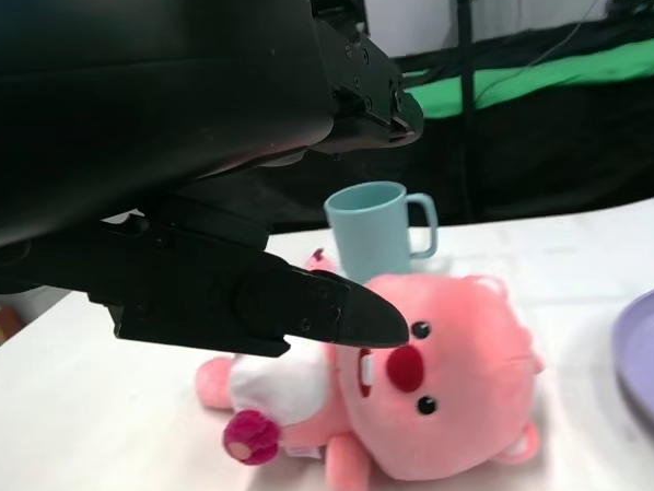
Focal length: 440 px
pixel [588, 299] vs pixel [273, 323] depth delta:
26.6 cm
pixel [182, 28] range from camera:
6.1 cm
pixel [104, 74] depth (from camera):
5.5 cm
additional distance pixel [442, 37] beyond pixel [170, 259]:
183.3 cm
